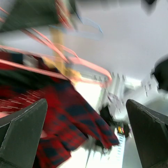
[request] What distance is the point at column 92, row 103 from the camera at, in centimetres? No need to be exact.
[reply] About 69 centimetres from the camera.
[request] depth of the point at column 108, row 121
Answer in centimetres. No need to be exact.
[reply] Estimated at 49 centimetres.
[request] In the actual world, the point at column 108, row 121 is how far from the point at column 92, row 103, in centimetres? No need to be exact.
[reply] About 21 centimetres apart.
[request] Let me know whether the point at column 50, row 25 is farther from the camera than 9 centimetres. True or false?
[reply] true
